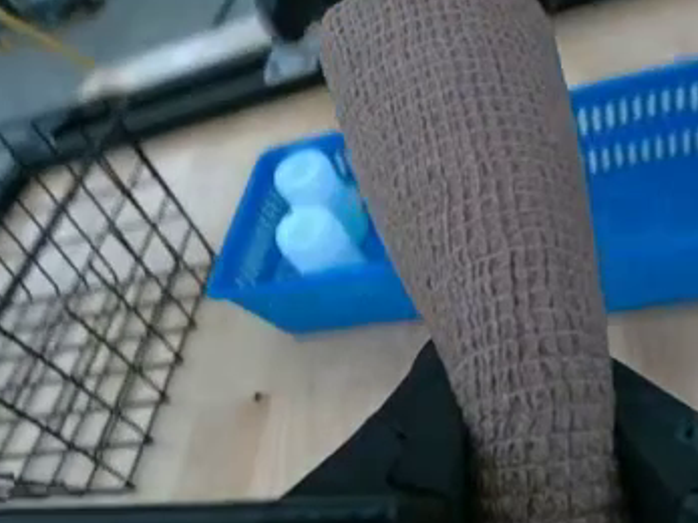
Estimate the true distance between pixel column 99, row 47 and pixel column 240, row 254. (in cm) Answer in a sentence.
distance from pixel column 99, row 47 to pixel column 240, row 254 is roughly 355.6 cm
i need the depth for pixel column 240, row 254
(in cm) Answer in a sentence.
Pixel column 240, row 254 lies at roughly 37.1 cm from the camera.
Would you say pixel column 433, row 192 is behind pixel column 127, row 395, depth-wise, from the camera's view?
Nope
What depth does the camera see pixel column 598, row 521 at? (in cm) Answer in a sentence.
Looking through the camera, pixel column 598, row 521 is about 6.8 cm away.
